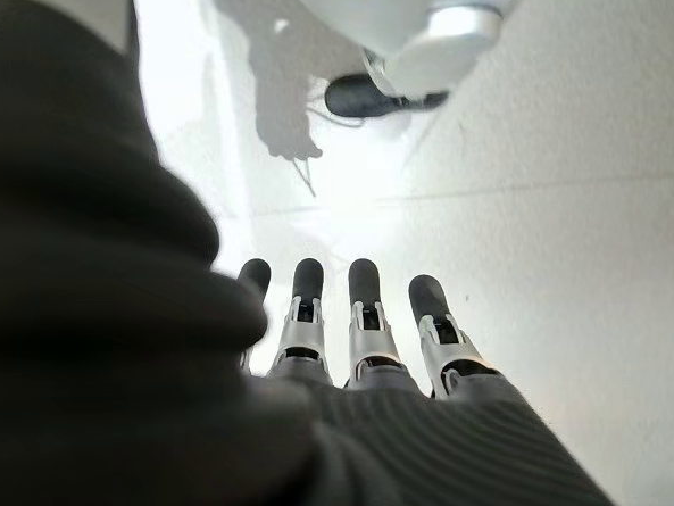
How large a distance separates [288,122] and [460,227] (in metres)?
0.332

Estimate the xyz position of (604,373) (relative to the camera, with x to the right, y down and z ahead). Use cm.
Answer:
(47.8, 21.8, 64.9)

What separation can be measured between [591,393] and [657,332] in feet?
0.499

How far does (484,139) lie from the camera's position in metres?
0.550

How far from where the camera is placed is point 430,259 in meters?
0.600

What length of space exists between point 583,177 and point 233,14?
1.937 ft

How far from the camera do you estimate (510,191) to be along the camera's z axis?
569mm

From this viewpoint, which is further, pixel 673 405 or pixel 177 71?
pixel 673 405

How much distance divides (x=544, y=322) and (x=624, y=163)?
27.5cm

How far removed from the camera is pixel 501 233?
587 mm

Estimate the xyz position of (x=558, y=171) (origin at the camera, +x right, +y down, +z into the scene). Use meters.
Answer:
(0.338, -0.125, 0.559)

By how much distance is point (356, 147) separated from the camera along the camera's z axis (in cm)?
55.6

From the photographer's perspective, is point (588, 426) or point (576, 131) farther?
point (588, 426)

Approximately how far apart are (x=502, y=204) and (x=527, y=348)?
26.9cm

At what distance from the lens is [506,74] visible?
0.526 metres

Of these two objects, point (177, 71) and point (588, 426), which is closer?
point (177, 71)

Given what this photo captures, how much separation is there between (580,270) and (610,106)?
0.250 metres

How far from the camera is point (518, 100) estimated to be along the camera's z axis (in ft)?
1.755

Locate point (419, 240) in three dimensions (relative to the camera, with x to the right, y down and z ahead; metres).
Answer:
(0.139, -0.021, 0.591)

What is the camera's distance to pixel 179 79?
0.532 metres

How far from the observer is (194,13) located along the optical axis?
0.511 m
